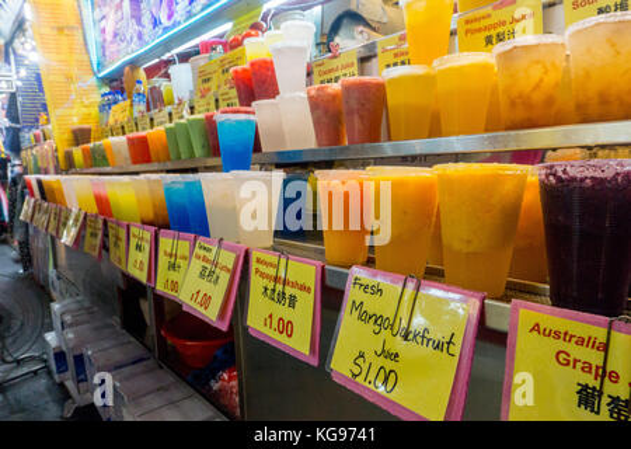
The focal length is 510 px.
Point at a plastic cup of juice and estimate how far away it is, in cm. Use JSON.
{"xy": [480, 222], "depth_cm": 64.7}
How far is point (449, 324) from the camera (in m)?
0.620
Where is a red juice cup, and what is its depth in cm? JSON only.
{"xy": [363, 108], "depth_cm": 88.8}
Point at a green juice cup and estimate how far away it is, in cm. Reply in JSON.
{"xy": [199, 136], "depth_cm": 132.3}
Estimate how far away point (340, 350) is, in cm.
73.7
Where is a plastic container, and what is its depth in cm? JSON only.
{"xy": [530, 80], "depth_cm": 68.6}
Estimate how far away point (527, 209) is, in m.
0.693
